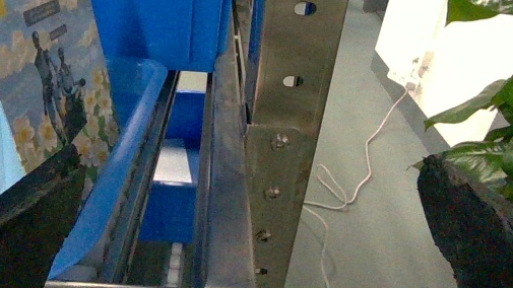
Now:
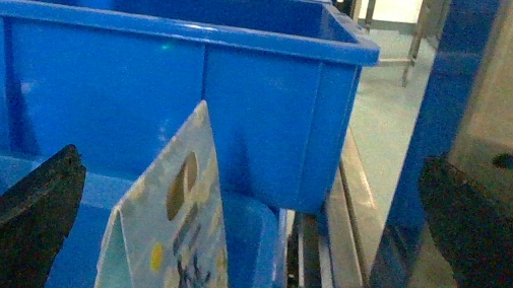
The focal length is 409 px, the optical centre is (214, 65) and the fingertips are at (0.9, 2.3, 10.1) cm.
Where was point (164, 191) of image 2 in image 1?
out of view
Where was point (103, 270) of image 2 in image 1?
out of view
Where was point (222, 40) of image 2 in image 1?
out of view
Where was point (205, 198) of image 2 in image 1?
[71, 5]
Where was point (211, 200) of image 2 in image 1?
[81, 13]
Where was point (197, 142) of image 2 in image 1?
out of view
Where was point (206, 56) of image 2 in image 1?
out of view
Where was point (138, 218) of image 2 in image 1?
out of view
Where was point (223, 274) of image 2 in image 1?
[105, 95]
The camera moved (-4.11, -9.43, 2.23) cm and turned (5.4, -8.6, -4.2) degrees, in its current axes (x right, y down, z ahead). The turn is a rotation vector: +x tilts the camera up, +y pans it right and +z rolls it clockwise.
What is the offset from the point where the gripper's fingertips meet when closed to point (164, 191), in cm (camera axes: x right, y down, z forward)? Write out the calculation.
Match in image 1: out of view, so can't triangulate
Estimated depth ≈ 17.7 cm
Right of the camera = (x - centre x) * depth / focal length = (164 - 214) * 17.7 / 409 = -2.2 cm
Down from the camera = (y - centre y) * depth / focal length = (191 - 65) * 17.7 / 409 = 5.5 cm
From the fingertips = (right, down, depth) - fingertips = (-2.2, 5.5, 17.7) - (0.9, 2.3, 10.1) = (-3.1, 3.2, 7.6) cm
Is that point where the fingertips would close? no
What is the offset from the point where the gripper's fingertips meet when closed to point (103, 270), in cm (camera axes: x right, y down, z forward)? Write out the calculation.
Match in image 1: out of view, so can't triangulate
Estimated depth ≈ 15.0 cm
Right of the camera = (x - centre x) * depth / focal length = (103 - 214) * 15.0 / 409 = -4.1 cm
Down from the camera = (y - centre y) * depth / focal length = (270 - 65) * 15.0 / 409 = 7.5 cm
From the fingertips = (right, down, depth) - fingertips = (-4.1, 7.5, 15.0) - (0.9, 2.3, 10.1) = (-5.0, 5.2, 4.9) cm
Is that point where the fingertips would close? no
